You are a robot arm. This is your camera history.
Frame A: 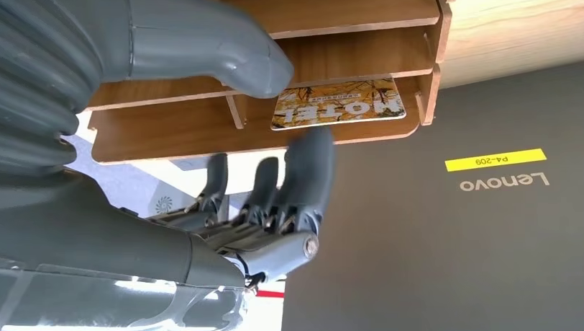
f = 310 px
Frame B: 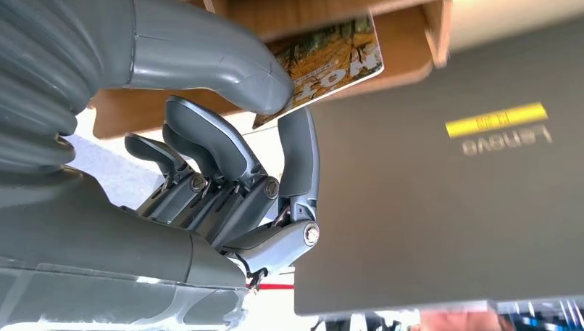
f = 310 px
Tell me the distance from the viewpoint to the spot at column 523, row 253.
Somewhere near 18.9 centimeters.
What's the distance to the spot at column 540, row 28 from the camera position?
Somewhere near 29.5 centimeters.
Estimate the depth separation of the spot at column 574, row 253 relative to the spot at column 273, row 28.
About 3.1 centimeters.
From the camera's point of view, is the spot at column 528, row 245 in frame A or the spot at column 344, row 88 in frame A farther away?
That's the spot at column 528, row 245 in frame A.
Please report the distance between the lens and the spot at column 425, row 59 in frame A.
About 13.9 centimeters from the camera.
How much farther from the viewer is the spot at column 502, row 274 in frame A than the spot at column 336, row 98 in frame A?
6.5 centimeters.
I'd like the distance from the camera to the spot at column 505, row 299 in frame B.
Estimated at 17.8 centimeters.
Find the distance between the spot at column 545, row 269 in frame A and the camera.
I'd say 19.2 centimeters.
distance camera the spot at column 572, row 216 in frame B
Roughly 19.2 centimeters.
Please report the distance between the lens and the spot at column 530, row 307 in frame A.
Around 18.2 centimeters.
